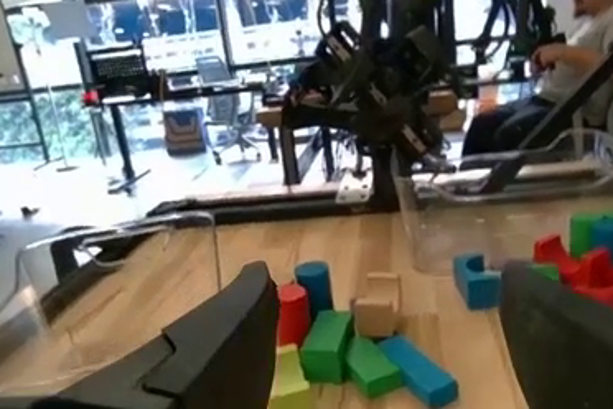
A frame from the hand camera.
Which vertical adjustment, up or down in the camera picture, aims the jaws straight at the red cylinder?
down
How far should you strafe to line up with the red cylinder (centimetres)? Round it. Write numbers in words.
left five centimetres
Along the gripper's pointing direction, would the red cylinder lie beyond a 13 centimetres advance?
yes
